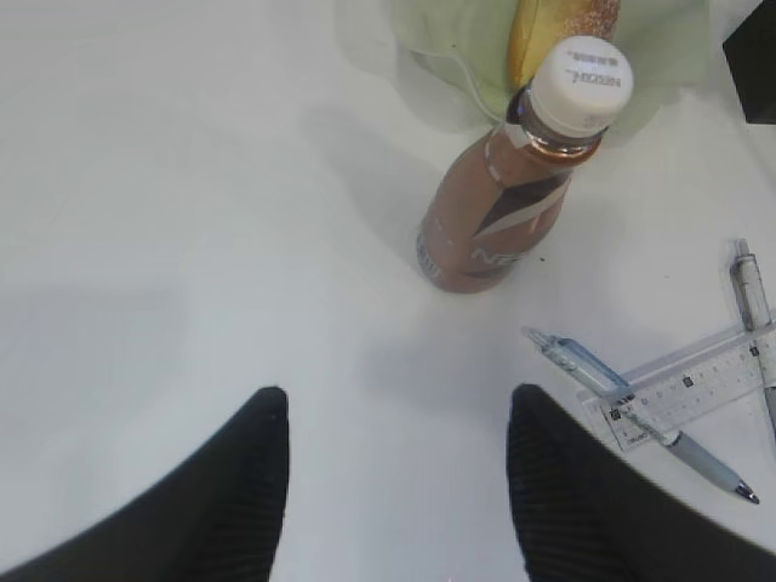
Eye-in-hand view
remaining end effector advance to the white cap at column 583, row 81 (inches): 4.3
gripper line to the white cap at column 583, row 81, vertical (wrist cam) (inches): up: 2.4
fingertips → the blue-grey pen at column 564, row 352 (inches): 9.3
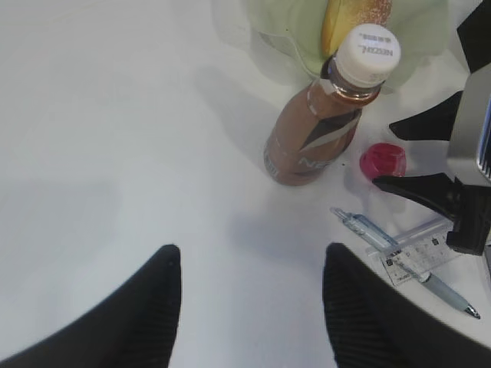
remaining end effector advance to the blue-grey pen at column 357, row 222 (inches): 7.7
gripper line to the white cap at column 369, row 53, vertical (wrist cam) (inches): up: 2.3
